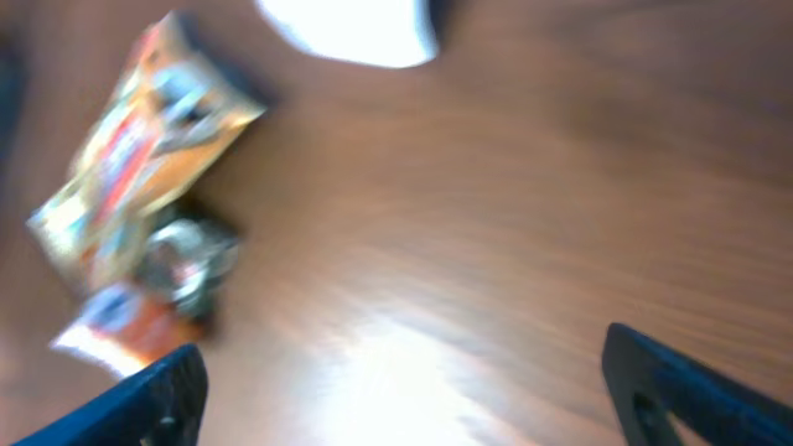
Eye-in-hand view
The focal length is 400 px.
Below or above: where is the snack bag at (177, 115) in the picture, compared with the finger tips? above
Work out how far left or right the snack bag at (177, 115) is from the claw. left by 14.6 centimetres
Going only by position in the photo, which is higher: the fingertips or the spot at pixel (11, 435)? the fingertips
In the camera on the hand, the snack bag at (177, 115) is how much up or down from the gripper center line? up by 2.4 centimetres
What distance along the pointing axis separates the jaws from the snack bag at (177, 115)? 20.0 centimetres
